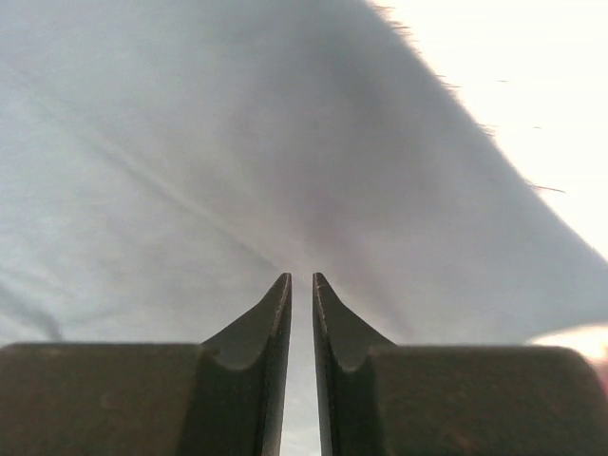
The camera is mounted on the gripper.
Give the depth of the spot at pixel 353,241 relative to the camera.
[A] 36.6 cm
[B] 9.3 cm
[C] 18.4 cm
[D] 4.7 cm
C
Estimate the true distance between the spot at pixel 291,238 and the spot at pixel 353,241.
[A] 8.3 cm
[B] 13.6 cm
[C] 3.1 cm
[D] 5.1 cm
C
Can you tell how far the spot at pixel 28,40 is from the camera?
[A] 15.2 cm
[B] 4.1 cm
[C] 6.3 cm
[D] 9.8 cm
A
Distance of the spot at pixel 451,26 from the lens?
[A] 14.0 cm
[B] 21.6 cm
A
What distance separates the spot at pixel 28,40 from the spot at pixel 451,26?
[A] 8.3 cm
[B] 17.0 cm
B
